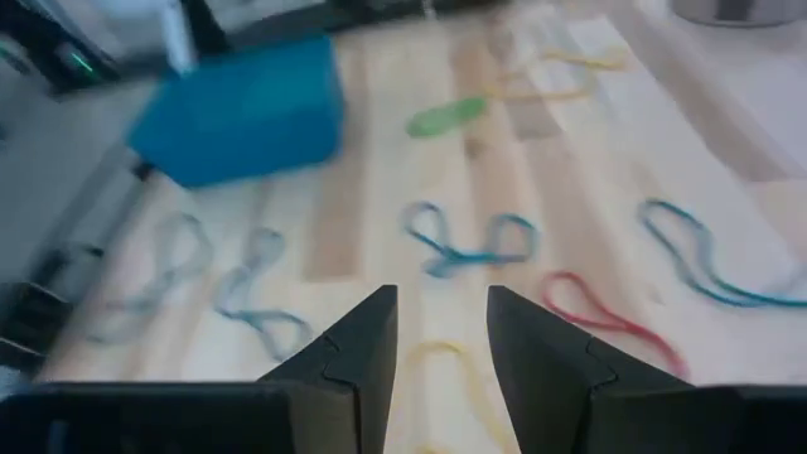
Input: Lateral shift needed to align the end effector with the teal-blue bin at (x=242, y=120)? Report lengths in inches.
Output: 5.7 inches to the left or so.
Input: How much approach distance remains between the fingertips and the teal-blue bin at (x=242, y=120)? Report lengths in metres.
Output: Approximately 0.251 metres.
